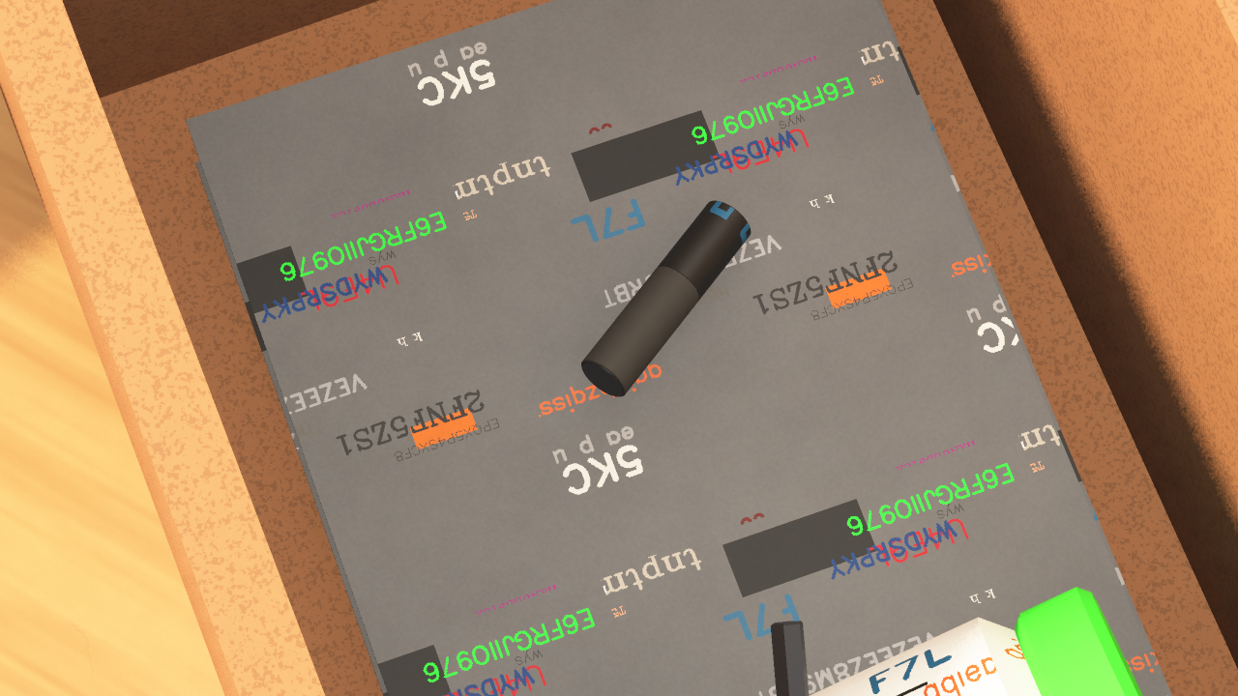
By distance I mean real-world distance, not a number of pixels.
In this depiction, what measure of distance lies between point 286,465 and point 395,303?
1.64 inches

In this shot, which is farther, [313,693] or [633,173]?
[633,173]

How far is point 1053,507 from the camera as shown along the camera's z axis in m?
0.773

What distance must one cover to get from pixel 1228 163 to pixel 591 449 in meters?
0.156

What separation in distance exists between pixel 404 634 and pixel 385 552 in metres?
0.017

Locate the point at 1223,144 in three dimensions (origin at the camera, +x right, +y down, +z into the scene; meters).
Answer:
(0.102, -0.034, 0.675)

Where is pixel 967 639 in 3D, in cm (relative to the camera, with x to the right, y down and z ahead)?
(6.1, 5.1, 69.4)

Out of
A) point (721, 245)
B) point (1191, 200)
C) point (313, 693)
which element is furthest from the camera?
point (721, 245)

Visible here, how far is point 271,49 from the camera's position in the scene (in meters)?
0.828

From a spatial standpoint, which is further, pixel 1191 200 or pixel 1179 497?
pixel 1179 497

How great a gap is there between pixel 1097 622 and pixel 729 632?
9.8 cm

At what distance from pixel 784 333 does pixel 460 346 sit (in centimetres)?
6.4

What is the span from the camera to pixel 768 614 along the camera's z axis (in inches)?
30.10

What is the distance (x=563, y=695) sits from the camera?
2.489 ft

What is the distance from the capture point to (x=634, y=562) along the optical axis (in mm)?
768

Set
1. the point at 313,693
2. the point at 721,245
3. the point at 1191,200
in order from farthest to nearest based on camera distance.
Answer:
the point at 721,245 > the point at 1191,200 > the point at 313,693

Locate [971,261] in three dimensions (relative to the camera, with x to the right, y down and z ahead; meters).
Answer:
(0.070, -0.017, 0.789)

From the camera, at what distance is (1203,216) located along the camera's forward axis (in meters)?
0.701

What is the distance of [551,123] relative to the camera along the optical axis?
0.798 metres

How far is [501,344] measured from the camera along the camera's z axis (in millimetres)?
782

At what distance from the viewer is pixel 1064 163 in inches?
30.65

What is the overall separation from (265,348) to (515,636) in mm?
87
